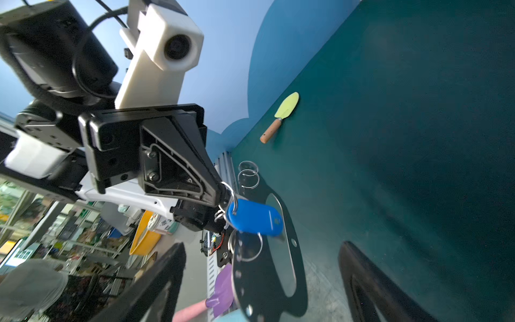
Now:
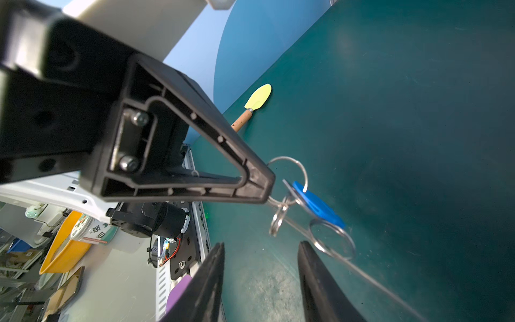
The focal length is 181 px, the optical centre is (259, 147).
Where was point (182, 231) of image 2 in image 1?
[225, 227]
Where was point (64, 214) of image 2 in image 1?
[142, 210]
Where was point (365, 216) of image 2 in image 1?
[383, 221]
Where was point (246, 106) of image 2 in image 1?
[276, 115]
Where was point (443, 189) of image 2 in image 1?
[466, 196]
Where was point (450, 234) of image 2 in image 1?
[469, 242]
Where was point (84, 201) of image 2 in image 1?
[155, 202]
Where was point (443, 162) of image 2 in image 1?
[469, 168]
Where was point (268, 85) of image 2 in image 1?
[296, 94]
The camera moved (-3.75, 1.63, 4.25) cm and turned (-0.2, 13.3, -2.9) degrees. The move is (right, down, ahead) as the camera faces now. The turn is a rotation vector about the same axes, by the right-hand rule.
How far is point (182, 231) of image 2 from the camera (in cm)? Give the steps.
In image 1: (225, 227)
Lens distortion: small
Without the rotation = (225, 227) rotated by (0.2, -13.3, 2.9) degrees = (174, 229)
Shift in x = 174 - 182 = -8 px, too small to triangulate
Estimated depth: about 39.1 cm
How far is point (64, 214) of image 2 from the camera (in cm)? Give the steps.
In image 1: (142, 210)
Lens distortion: small
Without the rotation = (142, 210) rotated by (0.2, -13.3, 2.9) degrees = (67, 214)
Shift in x = 67 - 64 = 3 px, too small to triangulate
Estimated depth: about 94.1 cm
